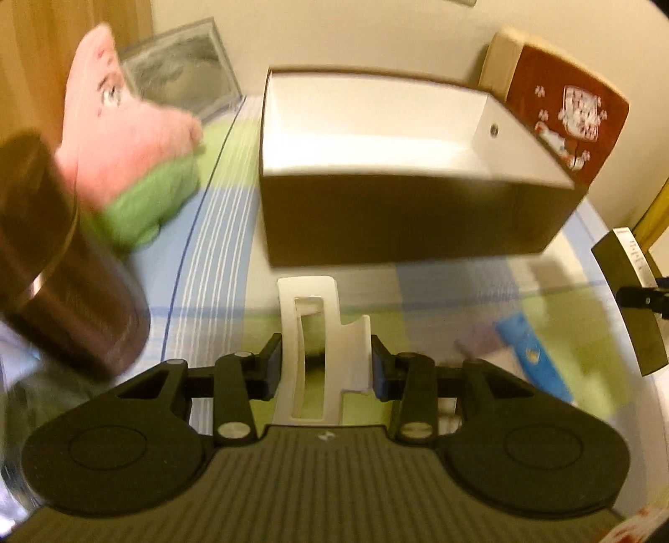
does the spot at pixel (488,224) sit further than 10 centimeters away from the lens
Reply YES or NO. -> YES
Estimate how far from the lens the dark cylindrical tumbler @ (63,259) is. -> 13.4 centimeters
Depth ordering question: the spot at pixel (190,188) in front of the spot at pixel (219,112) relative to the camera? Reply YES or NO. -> YES
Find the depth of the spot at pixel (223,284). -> 28.6 centimeters
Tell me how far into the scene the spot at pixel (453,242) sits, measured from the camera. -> 29.1 centimeters
